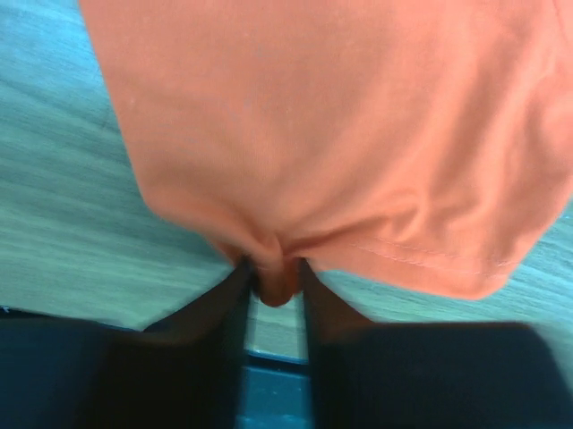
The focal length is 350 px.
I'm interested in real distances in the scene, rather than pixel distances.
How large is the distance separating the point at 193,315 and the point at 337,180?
7.4cm

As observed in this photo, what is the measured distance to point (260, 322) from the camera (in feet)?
0.577

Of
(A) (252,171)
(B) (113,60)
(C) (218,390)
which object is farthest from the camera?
(A) (252,171)

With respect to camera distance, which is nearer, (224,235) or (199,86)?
(199,86)

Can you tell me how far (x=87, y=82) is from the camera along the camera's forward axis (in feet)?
0.347

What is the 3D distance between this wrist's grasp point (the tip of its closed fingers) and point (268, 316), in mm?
39

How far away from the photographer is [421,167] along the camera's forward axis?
0.450ft

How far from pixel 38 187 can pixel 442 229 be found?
16.0 cm

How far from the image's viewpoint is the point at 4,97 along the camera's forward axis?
0.105m

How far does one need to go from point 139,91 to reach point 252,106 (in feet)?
0.116

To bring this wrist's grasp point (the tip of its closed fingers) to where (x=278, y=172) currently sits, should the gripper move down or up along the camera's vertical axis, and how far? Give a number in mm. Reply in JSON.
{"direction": "up", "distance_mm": 35}

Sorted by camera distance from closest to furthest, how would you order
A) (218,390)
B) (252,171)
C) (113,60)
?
(218,390) → (113,60) → (252,171)

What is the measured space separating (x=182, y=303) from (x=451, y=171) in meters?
0.130

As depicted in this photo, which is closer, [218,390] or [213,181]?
[218,390]

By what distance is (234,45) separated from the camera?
105mm

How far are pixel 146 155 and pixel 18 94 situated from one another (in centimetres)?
4.0

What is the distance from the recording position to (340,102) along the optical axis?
4.65 inches

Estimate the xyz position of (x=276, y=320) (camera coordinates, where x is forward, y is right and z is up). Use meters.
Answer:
(0.176, -0.006, -0.051)

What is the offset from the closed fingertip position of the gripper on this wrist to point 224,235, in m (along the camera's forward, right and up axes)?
(-0.013, -0.019, 0.012)

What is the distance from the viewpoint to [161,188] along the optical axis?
0.414ft

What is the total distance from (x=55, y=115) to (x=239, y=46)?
62mm

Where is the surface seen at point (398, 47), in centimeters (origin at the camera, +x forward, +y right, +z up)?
(11.2, 3.5, 5.5)

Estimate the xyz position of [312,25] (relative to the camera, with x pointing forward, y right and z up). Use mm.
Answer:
(105, 7, 58)

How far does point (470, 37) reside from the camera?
114 mm

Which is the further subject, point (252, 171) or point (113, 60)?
point (252, 171)

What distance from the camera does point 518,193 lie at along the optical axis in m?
0.150

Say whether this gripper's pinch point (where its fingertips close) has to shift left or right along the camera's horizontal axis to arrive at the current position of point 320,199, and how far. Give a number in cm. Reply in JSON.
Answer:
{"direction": "right", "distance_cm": 1.8}
